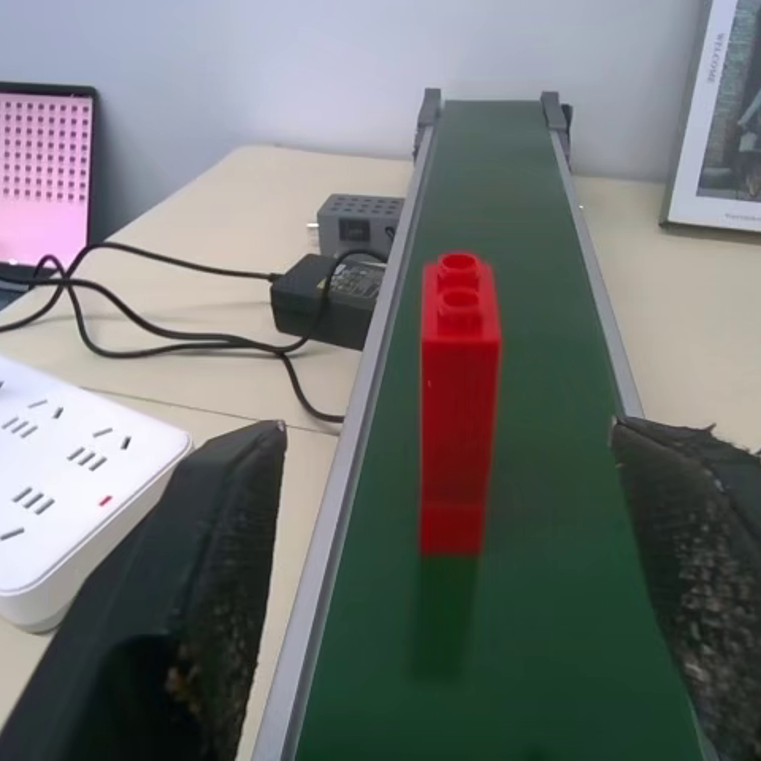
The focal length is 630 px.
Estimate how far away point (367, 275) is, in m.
0.37
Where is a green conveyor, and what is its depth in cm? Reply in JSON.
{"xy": [503, 525], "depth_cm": 16.8}
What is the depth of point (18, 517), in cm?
22.8
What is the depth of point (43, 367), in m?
0.36
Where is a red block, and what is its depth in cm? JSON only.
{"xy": [458, 405], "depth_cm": 13.2}
